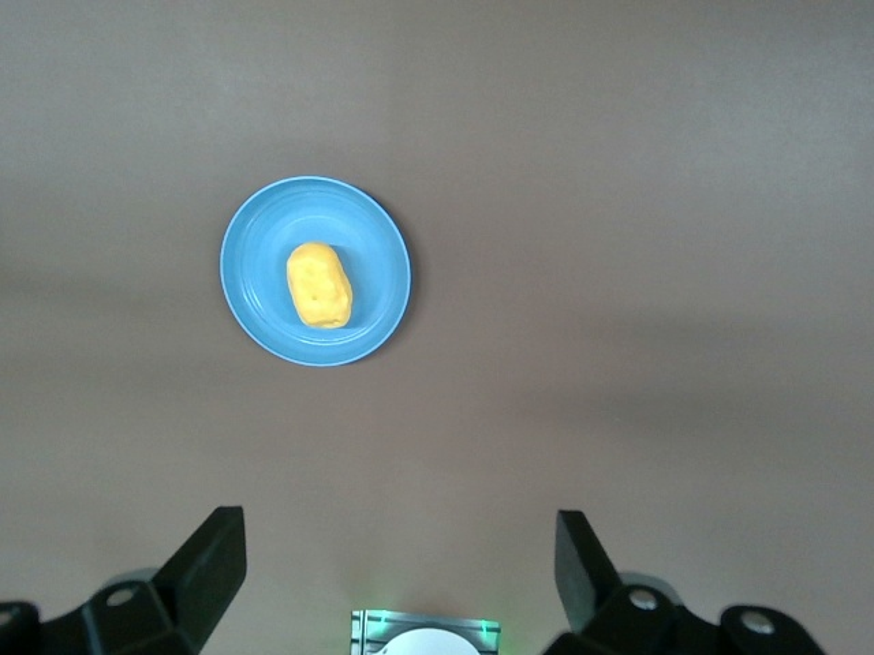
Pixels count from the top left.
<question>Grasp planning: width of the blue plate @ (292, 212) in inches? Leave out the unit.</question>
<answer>7.8</answer>
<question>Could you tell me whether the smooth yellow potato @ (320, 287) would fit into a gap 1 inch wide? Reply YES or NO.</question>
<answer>NO</answer>
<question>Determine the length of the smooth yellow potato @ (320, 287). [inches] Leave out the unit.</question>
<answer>3.5</answer>
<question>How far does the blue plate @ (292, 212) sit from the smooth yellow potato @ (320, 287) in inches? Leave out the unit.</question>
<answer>3.5</answer>
